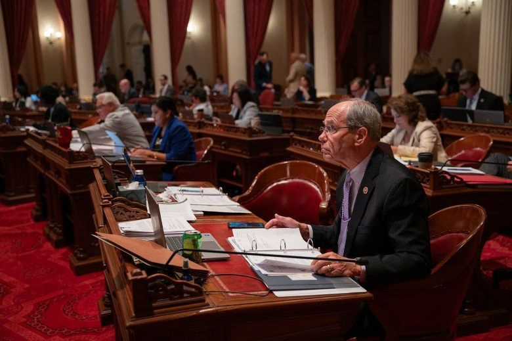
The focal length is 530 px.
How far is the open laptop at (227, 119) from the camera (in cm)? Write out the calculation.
Edges: (218, 117), (234, 120)
True size ≈ 19.2 cm
Apparent size = √((234 - 218)² + (120 - 117)²) = 16 px
Distance = focal length · true size / apparent size = 530 · 19.2 / 16 = 636.0 cm
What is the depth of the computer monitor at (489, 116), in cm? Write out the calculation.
Edges: (473, 116), (504, 118)
True size ≈ 29.1 cm
Apparent size = √((504 - 473)² + (118 - 116)²) = 31 px
Distance = focal length · true size / apparent size = 530 · 29.1 / 31 = 497.5 cm
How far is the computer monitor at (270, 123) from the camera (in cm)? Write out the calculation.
Edges: (259, 123), (282, 123)
True size ≈ 25.5 cm
Apparent size = 282 - 259 = 23 px
Distance = focal length · true size / apparent size = 530 · 25.5 / 23 = 587.6 cm
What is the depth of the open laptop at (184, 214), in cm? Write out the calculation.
Edges: (145, 187), (228, 258)
True size ≈ 38.2 cm
Apparent size = √((228 - 145)² + (258 - 187)²) = 109 px
Distance = focal length · true size / apparent size = 530 · 38.2 / 109 = 185.7 cm
